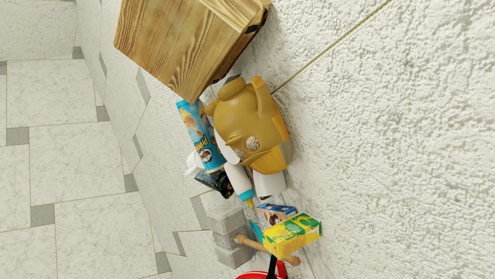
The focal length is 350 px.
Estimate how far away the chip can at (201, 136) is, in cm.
105.2
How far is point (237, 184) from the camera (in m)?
0.963
